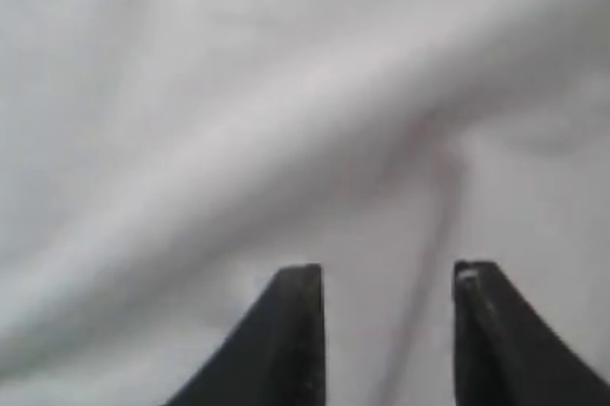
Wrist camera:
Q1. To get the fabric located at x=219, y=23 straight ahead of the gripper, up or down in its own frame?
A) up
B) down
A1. A

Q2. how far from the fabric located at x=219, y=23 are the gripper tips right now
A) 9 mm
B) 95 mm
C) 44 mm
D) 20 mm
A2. B

